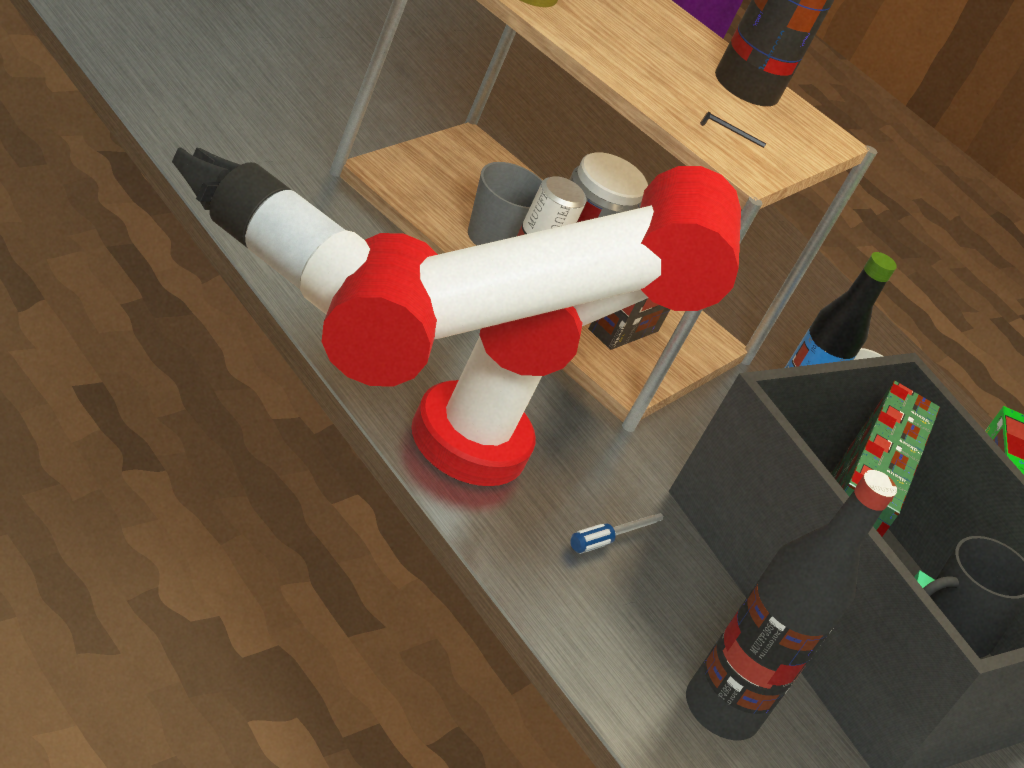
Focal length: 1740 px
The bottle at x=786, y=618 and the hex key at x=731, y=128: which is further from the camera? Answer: hex key
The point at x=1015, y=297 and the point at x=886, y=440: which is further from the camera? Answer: point at x=1015, y=297
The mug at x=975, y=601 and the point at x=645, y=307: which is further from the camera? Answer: point at x=645, y=307
